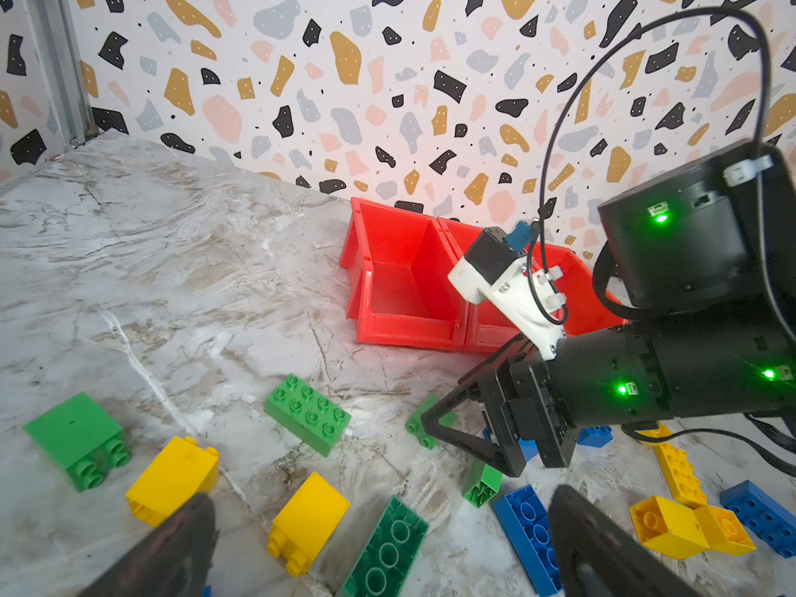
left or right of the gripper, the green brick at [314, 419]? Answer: left
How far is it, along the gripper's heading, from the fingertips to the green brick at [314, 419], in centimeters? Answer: 14.6 cm
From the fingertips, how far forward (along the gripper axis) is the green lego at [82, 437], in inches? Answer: 3.6 in
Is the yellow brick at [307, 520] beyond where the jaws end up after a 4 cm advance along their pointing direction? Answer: yes
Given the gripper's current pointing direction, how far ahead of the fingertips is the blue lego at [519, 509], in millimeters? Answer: 114 mm
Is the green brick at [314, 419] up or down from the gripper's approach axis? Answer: down
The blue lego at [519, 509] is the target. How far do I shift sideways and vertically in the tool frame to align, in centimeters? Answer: right 11.2 cm; down 15.8 cm
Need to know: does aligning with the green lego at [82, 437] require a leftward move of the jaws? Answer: yes
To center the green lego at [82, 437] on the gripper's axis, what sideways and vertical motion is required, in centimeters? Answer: left 17.5 cm; down 6.1 cm
